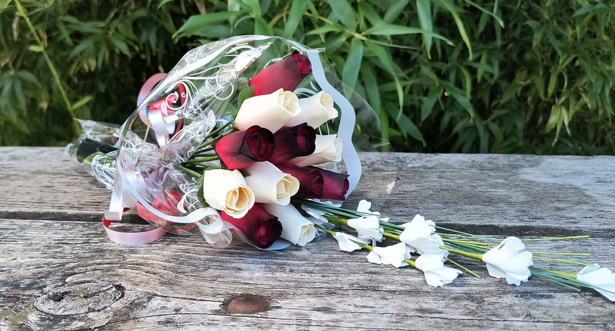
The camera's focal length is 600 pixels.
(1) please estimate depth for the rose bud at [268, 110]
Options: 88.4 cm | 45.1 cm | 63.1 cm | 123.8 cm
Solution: 45.1 cm
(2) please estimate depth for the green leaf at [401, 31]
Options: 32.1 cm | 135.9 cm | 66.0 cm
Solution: 66.0 cm
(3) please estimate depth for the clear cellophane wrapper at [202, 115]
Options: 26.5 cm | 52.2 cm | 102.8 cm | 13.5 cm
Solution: 52.2 cm
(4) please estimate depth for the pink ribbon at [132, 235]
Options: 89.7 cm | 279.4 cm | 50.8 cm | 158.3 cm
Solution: 50.8 cm
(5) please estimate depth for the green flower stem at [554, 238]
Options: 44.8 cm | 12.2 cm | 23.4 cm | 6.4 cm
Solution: 44.8 cm
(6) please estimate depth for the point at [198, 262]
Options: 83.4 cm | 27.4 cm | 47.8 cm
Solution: 47.8 cm
